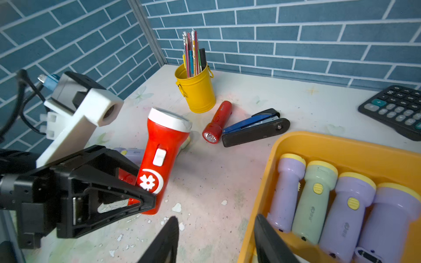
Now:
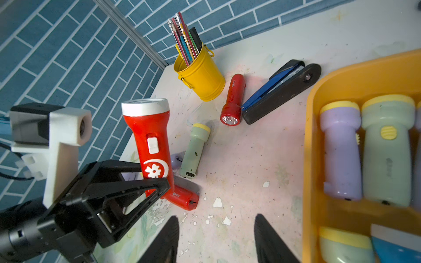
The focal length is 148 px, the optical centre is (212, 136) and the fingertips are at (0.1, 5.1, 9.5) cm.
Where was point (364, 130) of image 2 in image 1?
[305, 181]
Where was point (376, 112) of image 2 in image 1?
[314, 171]
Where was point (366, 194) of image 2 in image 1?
[293, 229]
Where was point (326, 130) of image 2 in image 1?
[280, 173]
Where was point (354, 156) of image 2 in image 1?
[293, 198]
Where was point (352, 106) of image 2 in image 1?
[301, 161]
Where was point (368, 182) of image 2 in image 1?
[297, 221]
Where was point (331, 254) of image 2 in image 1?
out of view
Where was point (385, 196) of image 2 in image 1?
[304, 234]
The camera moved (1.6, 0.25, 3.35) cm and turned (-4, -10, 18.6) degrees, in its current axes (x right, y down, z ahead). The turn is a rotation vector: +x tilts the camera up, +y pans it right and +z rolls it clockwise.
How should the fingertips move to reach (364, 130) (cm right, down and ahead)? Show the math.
Same point in image 1: (305, 181)
Lens distortion: small, but non-square pixels can throw off triangulation
Estimated depth: about 20.5 cm
Right of the camera = (x - centre x) * depth / focal length = (364 - 212) * 20.5 / 148 = 21.1 cm
Down from the camera = (y - centre y) * depth / focal length = (130 - 136) * 20.5 / 148 = -0.8 cm
Offset = (right, down, depth) - fingertips = (21.1, -0.8, 20.5) - (0.1, 5.1, 9.5) = (21.0, -5.9, 11.0) cm
Between the fingers? no
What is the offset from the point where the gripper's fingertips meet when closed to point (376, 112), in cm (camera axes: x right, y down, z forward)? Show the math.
Same point in image 1: (314, 171)
Lens distortion: small, but non-square pixels can throw off triangulation
Estimated depth: about 18.6 cm
Right of the camera: about 20.7 cm
Down from the camera: about -2.8 cm
Offset = (right, down, depth) - fingertips = (20.7, -2.8, 18.6) - (0.1, 5.1, 9.5) = (20.6, -7.9, 9.1) cm
Between the fingers? no
